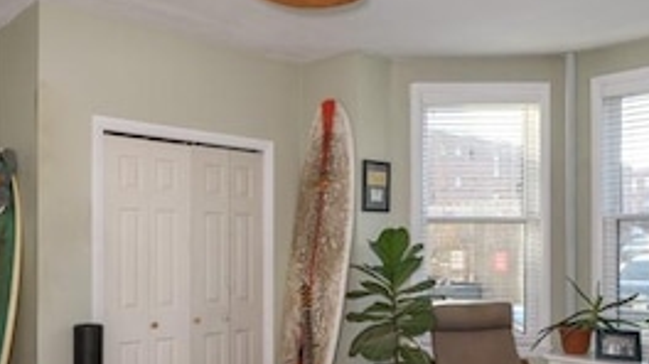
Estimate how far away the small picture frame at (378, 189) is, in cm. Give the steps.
Endpoints: (376, 159), (375, 213)
Real span ≈ 35.2 cm
Span in pixels = √((376 - 375)² + (213 - 159)²) = 54 px
Focal length ≈ 640 px
Distance = focal length × real span / span in pixels = 640 × 35.2 / 54 = 417.2 cm
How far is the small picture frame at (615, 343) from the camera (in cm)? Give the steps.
Endpoints: (594, 345), (641, 345)
Real span ≈ 27.7 cm
Span in pixels = 641 - 594 = 47 px
Distance = focal length × real span / span in pixels = 640 × 27.7 / 47 = 377.2 cm
